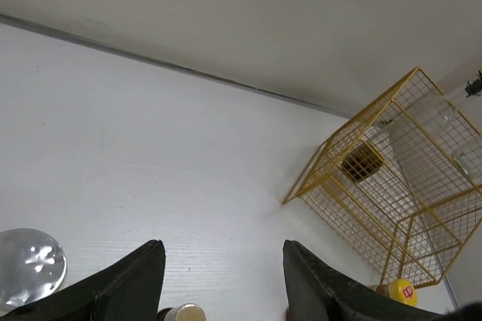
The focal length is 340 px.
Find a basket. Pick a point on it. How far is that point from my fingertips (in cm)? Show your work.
Where the fingertips would meet: pixel (223, 246), depth ≈ 14.9 cm
Basket: pixel (384, 181), depth ≈ 79.6 cm
Ahead = object depth − fingertip depth = 79.6 − 14.9 = 64.7 cm
Right of the fingertips ≈ 35.6 cm
Down from the fingertips ≈ -8.4 cm
Straight-line distance = √(ahead² + right² + down²) = √(64.7² + 35.6² + (-8.4)²) = 74.3 cm
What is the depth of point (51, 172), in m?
0.413
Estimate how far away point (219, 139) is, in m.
0.583
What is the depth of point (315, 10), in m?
0.577
